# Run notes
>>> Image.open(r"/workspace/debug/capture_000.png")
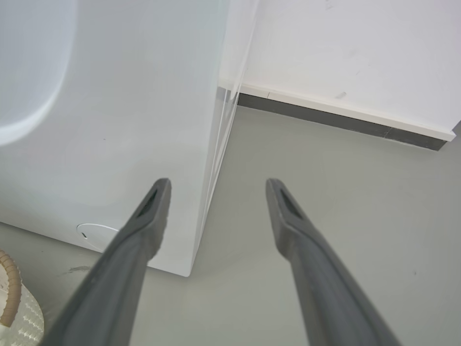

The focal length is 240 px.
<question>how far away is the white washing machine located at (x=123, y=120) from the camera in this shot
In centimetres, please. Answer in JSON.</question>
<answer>{"answer_cm": 17.0}</answer>
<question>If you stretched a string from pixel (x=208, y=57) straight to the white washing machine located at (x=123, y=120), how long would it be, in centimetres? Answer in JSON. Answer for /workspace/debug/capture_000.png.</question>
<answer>{"answer_cm": 8.1}</answer>
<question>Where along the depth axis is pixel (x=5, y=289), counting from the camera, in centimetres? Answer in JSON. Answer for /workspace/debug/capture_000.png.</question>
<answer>{"answer_cm": 31.4}</answer>
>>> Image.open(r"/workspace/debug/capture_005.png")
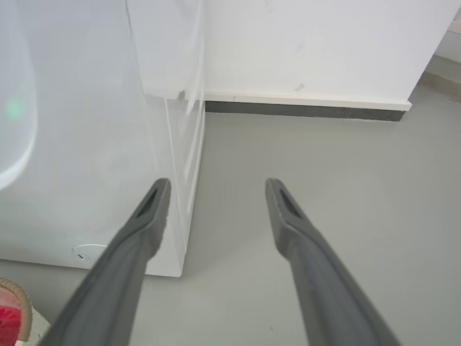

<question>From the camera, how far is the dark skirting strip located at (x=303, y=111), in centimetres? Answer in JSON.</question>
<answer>{"answer_cm": 86.7}</answer>
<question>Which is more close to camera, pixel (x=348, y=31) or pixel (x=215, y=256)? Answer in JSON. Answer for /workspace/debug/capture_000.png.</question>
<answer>{"answer": "pixel (x=215, y=256)"}</answer>
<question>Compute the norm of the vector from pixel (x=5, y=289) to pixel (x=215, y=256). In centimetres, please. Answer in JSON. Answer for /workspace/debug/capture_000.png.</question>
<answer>{"answer_cm": 32.6}</answer>
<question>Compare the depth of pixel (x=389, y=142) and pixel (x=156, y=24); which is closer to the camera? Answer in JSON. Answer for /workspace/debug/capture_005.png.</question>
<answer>{"answer": "pixel (x=156, y=24)"}</answer>
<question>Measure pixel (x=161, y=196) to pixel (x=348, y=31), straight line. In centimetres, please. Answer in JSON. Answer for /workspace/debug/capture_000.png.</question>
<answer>{"answer_cm": 73.9}</answer>
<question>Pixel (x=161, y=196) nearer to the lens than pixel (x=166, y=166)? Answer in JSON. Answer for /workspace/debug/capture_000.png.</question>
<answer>{"answer": true}</answer>
